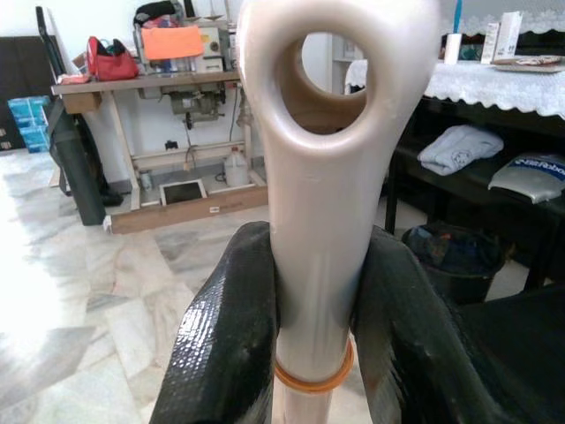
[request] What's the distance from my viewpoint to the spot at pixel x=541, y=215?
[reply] 92.5 centimeters.
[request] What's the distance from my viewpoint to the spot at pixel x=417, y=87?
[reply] 6.0 centimeters.
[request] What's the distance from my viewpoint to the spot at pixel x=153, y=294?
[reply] 134.7 centimeters.
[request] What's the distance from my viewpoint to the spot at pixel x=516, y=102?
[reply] 100.4 centimeters.
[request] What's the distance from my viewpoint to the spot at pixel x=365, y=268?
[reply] 8.0 centimeters.
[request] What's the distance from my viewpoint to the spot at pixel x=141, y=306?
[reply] 129.3 centimeters.
